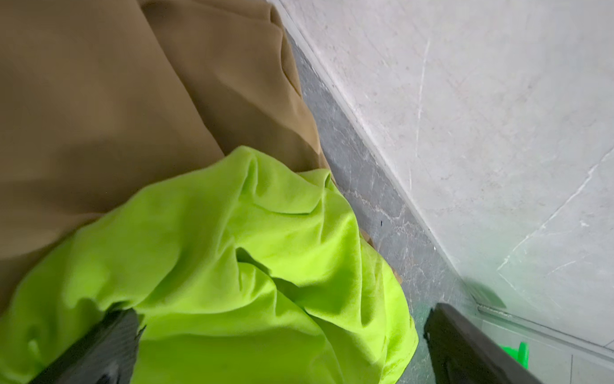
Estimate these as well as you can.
1. Quick one: depth of the point at (569,119)? [centimetres] Answer in a sentence.
From where the picture was taken, the point at (569,119) is about 18.8 centimetres away.
2. Quick one: depth of the point at (402,180)? [centimetres] Answer in a sentence.
From where the picture was taken, the point at (402,180) is about 33.1 centimetres away.
3. Quick one: depth of the point at (584,231)? [centimetres] Answer in a sentence.
From where the picture was taken, the point at (584,231) is about 30.8 centimetres away.
4. Quick one: depth of the point at (274,2)? [centimetres] Answer in a sentence.
From where the picture was taken, the point at (274,2) is about 15.3 centimetres away.
5. Quick one: depth of the point at (220,73)? [centimetres] Answer in a sentence.
From where the picture was taken, the point at (220,73) is about 12.1 centimetres away.
6. Quick one: depth of the point at (253,177)? [centimetres] Answer in a sentence.
From where the picture was taken, the point at (253,177) is about 10.8 centimetres away.
7. Give the depth of the point at (61,233) relative to the camera. [centimetres] Answer in a sentence.
Measured from the camera, the point at (61,233) is 8.4 centimetres away.
